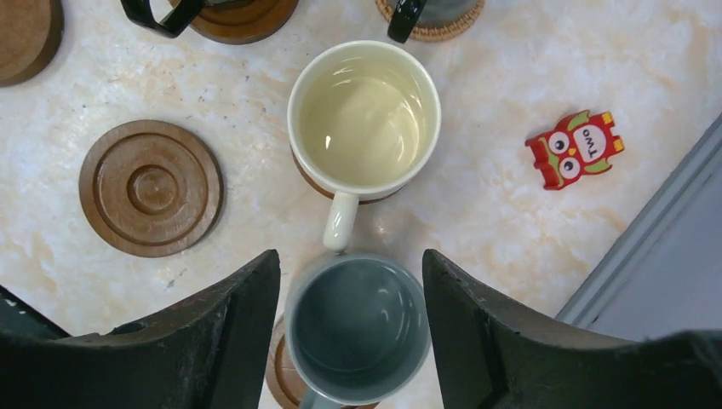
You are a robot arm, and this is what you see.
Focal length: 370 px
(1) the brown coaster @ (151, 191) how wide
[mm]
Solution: I'd put it at 112 mm.
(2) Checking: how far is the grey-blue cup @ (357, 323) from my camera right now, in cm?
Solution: I'd estimate 30.7 cm.
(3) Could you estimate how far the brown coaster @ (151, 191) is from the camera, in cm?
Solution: It's about 29.4 cm away.
